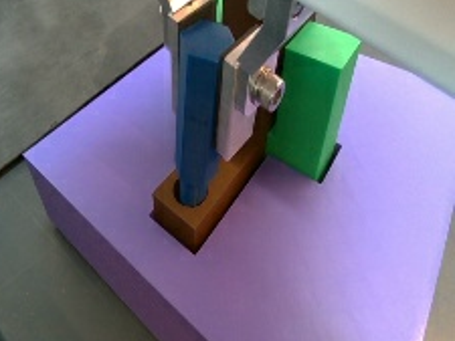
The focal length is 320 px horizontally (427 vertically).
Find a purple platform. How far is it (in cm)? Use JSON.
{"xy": [306, 307], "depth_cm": 14.4}
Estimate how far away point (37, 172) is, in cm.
20.8
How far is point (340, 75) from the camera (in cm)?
15.3
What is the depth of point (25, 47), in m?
0.302
